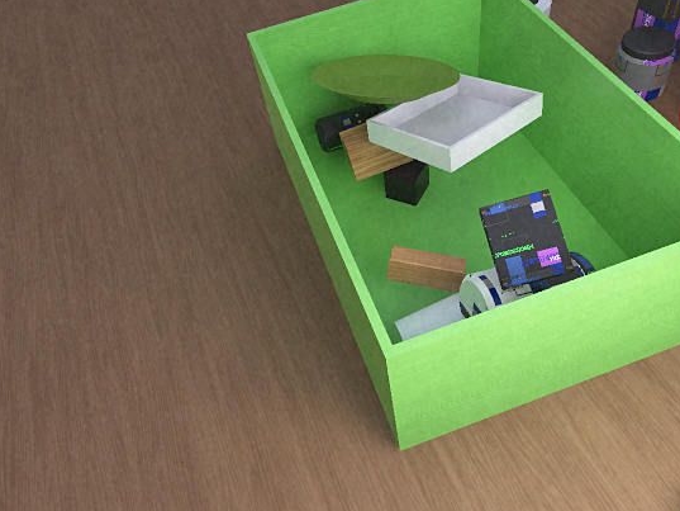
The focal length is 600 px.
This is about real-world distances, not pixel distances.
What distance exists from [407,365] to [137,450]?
393mm

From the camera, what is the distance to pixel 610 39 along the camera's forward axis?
3.734 feet

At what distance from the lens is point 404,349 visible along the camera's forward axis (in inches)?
21.20

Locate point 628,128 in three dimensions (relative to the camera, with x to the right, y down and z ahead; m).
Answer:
(0.351, -0.154, 0.727)

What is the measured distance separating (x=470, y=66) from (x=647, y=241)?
1.557 ft

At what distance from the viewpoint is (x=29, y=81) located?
4.353ft

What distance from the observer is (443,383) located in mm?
610

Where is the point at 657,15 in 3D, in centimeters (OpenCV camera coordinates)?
(53.3, -40.2, 99.7)

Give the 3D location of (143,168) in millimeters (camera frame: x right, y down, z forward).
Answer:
(-357, -159, 1087)

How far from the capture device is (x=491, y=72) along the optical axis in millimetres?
1038

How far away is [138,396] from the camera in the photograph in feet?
2.615

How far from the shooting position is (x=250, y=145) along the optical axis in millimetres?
1087

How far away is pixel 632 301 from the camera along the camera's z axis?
60.8 cm

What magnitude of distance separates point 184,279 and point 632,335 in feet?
2.010

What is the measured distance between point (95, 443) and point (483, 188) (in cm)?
65.7

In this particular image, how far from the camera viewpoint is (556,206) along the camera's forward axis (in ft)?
2.947

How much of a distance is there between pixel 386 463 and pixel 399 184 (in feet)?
1.349

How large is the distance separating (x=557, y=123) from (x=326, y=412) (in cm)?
53.3
